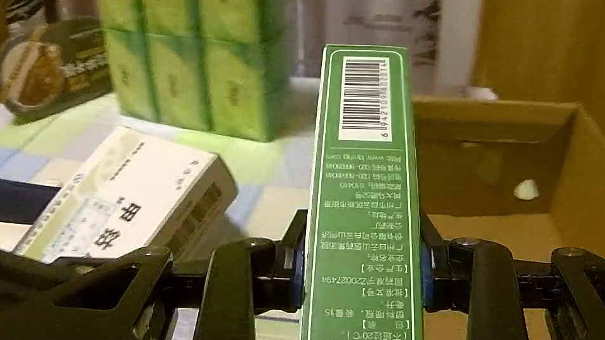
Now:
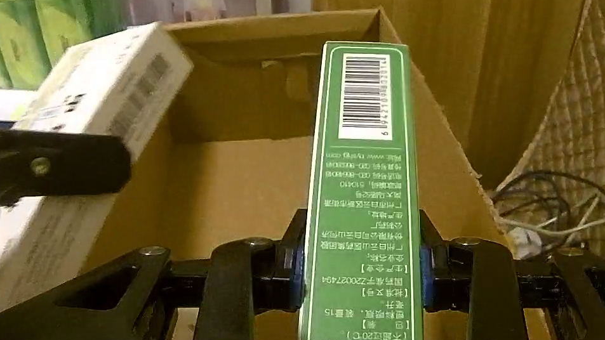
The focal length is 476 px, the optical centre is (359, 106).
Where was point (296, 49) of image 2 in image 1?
[492, 134]
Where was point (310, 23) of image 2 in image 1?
[516, 111]
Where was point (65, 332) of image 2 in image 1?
on the gripper
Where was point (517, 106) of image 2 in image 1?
out of view
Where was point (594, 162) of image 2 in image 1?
out of view
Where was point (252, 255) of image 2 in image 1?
on the gripper
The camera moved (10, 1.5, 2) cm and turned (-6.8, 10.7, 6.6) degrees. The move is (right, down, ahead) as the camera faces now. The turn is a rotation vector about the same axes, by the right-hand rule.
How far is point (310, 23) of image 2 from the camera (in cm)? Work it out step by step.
Same point in image 1: (516, 111)
Lens distortion: too large to triangulate
Depth by eye ≈ 40.1 cm
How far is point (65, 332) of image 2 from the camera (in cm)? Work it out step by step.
Same point in image 1: it moves with the camera, so can't triangulate
Depth by eye ≈ 5.4 cm
